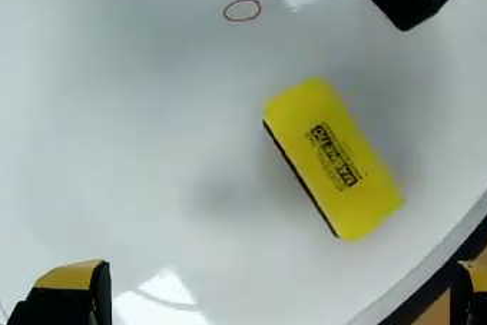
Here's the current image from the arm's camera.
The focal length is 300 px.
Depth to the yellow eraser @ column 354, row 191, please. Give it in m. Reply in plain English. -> The estimated depth of the yellow eraser @ column 354, row 191 from the camera is 0.189 m.
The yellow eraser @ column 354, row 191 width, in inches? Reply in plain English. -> The estimated width of the yellow eraser @ column 354, row 191 is 2.0 in.
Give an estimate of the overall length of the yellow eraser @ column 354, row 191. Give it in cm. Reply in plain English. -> Measured along its longest side, the yellow eraser @ column 354, row 191 is about 10.8 cm.
